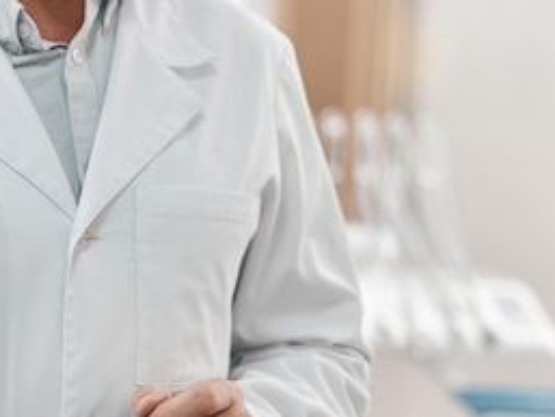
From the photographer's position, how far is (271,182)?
1745 mm

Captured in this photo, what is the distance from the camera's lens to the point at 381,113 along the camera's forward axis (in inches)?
179

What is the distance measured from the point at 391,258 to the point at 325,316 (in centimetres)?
218

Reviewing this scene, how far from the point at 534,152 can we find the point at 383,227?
0.54 m

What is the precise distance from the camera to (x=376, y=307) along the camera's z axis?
3.69 metres

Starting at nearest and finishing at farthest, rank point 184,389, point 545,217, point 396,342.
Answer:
point 184,389 < point 396,342 < point 545,217

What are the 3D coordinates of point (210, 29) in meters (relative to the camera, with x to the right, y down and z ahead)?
(-0.06, -0.17, 1.78)

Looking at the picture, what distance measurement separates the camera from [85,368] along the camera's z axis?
1572mm

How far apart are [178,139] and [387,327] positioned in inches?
78.2

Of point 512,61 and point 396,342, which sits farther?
point 512,61

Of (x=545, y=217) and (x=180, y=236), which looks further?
(x=545, y=217)

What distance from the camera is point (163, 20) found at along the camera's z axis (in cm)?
175

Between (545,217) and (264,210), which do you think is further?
(545,217)

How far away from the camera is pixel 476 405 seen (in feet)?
11.6

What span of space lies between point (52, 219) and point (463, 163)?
2.98 m

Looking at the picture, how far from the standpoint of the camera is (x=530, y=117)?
4428 millimetres

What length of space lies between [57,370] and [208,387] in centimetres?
13

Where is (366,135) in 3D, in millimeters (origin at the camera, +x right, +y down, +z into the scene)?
(197, -163, 4307)

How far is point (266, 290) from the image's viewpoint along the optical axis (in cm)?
178

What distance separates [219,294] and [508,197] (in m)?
2.83

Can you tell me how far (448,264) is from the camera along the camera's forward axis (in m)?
4.16

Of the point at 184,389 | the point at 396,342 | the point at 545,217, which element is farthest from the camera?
the point at 545,217

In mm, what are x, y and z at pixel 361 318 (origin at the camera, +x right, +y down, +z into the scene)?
(81, 106, 1847)
